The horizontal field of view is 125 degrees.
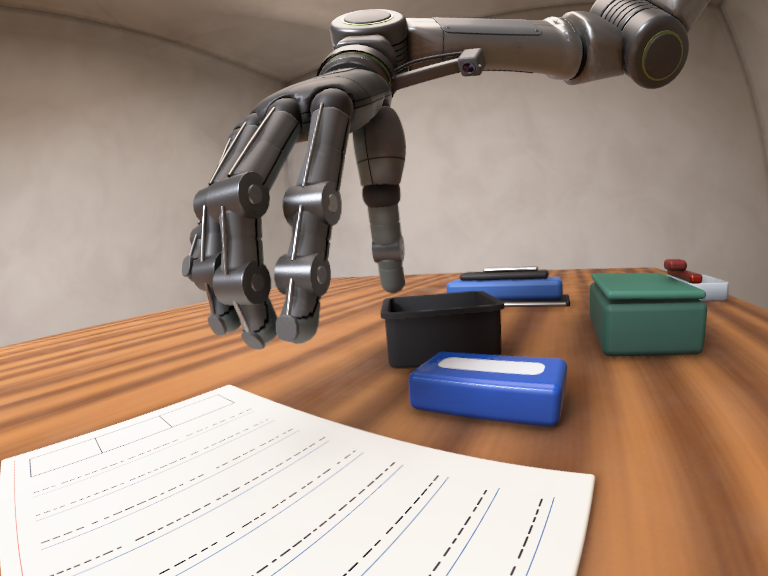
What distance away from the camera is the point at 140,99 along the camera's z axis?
174.5 centimetres

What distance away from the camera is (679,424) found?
0.122 meters

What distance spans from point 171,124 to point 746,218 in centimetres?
405.0

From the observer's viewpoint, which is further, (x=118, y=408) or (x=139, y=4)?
(x=139, y=4)

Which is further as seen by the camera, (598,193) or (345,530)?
(598,193)

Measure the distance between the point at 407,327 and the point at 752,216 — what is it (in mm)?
2767

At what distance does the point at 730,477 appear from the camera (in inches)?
2.93

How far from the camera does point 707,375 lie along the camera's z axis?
0.158 m

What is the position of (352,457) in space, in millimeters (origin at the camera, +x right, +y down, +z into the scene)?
(-14, 75, 143)

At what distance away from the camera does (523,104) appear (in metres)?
2.086

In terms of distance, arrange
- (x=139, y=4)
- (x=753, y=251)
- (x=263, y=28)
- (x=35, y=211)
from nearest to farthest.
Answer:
1. (x=35, y=211)
2. (x=139, y=4)
3. (x=753, y=251)
4. (x=263, y=28)

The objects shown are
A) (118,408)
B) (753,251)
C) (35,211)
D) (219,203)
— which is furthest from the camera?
(753,251)

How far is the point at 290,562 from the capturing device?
0.081 metres

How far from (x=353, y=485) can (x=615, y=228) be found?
2415 millimetres

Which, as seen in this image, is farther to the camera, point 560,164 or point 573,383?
point 560,164

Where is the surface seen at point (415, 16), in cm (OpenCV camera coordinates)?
(23.7, -204.3, 209.3)

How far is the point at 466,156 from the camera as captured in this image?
7.691ft

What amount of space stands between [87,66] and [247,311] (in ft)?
8.523

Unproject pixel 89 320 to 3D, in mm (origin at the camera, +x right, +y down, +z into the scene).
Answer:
(-1726, 190, 1551)

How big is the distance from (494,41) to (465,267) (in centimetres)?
225.9

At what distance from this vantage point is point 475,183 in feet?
7.699

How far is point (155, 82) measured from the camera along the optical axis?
5.973 feet

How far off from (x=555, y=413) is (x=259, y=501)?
5.39 inches
